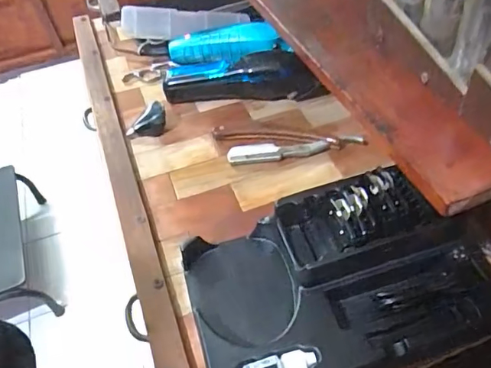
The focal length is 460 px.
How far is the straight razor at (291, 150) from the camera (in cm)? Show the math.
Edge pixels: (215, 138), (367, 143)
Real span across the line of sight ≈ 15.1 cm
Span in pixels = √((367 − 215)² + (143 − 138)²) = 152 px
Depth = focal length × real span ÷ span in pixels = 460 × 15.1 ÷ 152 = 45.7 cm
